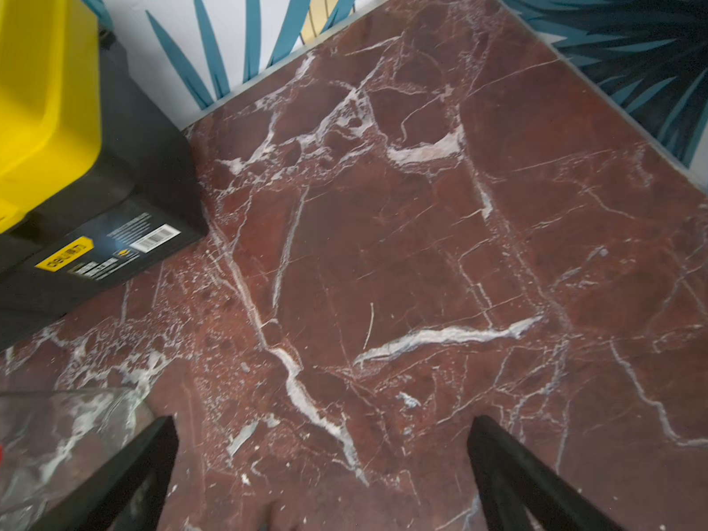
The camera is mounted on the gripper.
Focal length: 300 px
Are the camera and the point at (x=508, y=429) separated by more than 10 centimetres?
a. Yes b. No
a. Yes
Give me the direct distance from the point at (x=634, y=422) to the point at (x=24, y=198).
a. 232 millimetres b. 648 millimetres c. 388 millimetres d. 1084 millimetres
c. 388 millimetres
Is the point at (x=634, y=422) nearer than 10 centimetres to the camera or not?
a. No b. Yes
a. No
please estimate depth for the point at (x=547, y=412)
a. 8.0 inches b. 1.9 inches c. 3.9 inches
a. 8.0 inches
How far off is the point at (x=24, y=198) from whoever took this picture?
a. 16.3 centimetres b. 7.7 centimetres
a. 16.3 centimetres
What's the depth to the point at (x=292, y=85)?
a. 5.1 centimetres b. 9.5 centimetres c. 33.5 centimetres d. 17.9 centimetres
c. 33.5 centimetres
